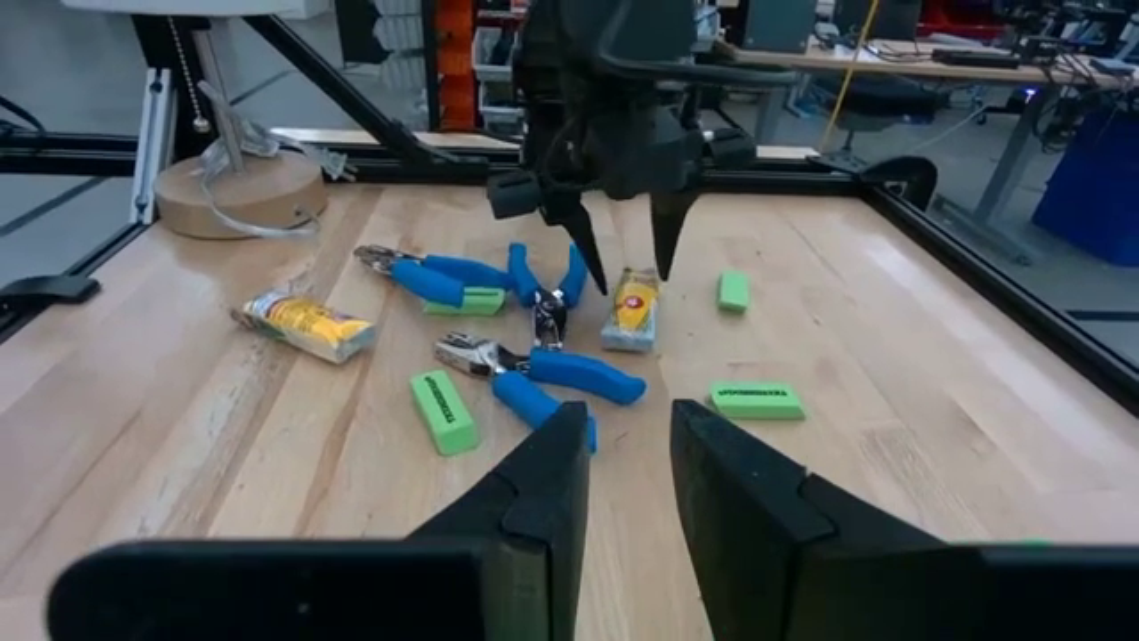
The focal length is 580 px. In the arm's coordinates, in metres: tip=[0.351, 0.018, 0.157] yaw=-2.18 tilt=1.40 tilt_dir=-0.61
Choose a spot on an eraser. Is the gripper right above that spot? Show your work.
Eraser: pixel (445, 412)
Spot straight below the gripper: below the image
Offset right in the image ≈ -0.078 m
Offset up in the image ≈ 0.166 m
Image right, in the arm's axes = (cos(yaw), sin(yaw)) = (cos(-2.18), sin(-2.18)) = (-0.572, -0.820)
Image up, in the arm's axes = (-sin(yaw), cos(yaw)) = (0.820, -0.572)
Move = offset right * image right + offset up * image up = -0.078 * (-0.572, -0.820) + 0.166 * (0.820, -0.572) = (0.181, -0.031) m
Target = tip + move = (0.351, 0.018) + (0.181, -0.031) = (0.532, -0.013) m
Length of the move = sqrt(0.181^2 + (-0.031)^2) = 0.184 m
Lined up (within 0.02 m)? 0.184 >= 0.02, so no
